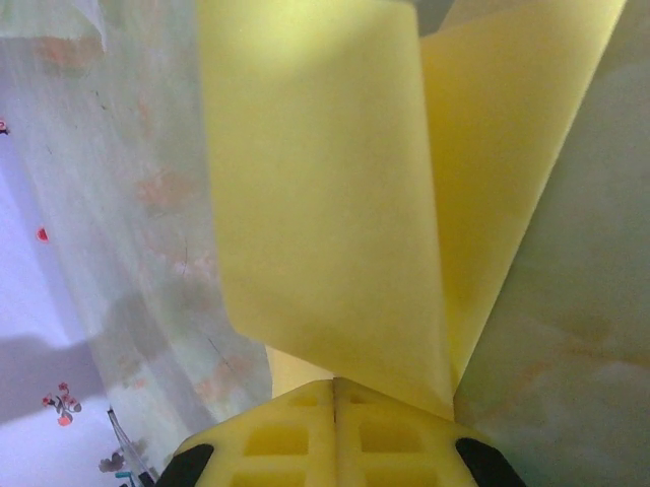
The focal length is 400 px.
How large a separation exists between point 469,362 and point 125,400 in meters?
0.472

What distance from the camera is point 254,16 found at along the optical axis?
0.250ft

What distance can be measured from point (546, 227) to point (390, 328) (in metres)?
0.035

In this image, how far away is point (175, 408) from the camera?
0.245 metres

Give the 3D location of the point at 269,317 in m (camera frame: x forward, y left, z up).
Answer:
(0.107, 0.016, -0.020)

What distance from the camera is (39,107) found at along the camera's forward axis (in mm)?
290

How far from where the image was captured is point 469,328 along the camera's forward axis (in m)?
0.062

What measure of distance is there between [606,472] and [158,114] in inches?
5.48

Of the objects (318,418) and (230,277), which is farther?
(230,277)

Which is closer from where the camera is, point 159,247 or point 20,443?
point 159,247

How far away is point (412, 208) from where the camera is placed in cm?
6.3

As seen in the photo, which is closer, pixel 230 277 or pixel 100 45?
pixel 230 277

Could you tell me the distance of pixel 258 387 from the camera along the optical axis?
133mm

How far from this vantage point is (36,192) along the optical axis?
491mm

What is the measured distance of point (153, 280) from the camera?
7.57 inches

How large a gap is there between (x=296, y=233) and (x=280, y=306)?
23mm

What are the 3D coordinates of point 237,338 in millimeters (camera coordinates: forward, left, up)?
(134, 31, -32)
